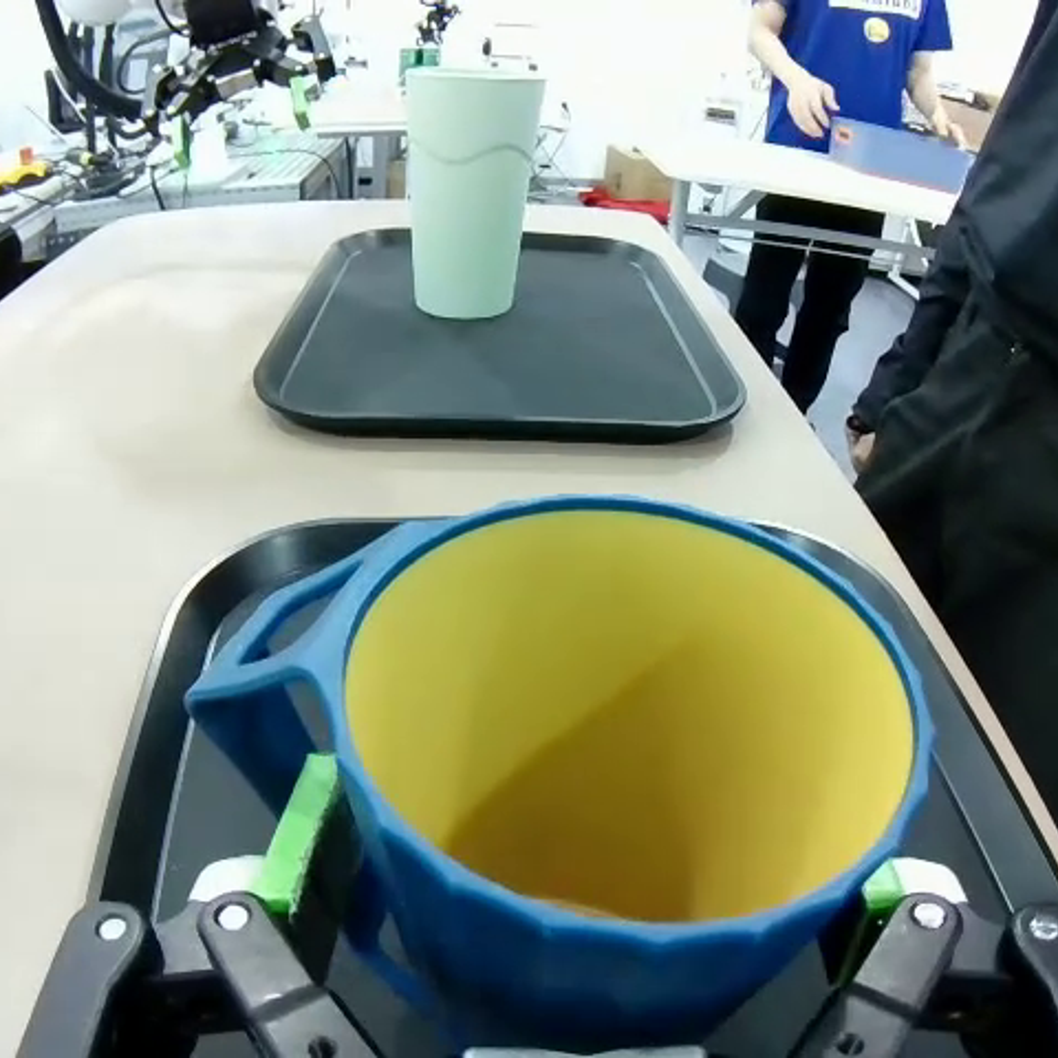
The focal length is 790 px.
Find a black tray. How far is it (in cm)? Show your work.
Location: (602, 353)
Opposite edges: (280, 329), (716, 342)
Apparent size = √((716 - 280)² + (342 - 329)²) = 436 px
Physical size ≈ 26.6 cm
Distance from the camera = focal length · physical size / apparent size = 790 · 26.6 / 436 = 48.2 cm
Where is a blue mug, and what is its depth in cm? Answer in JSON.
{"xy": [631, 732], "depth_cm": 14.2}
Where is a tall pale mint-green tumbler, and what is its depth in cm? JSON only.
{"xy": [474, 120], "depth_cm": 41.2}
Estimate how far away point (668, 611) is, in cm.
12.9
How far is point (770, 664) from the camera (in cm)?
12.1
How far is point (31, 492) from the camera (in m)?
0.320
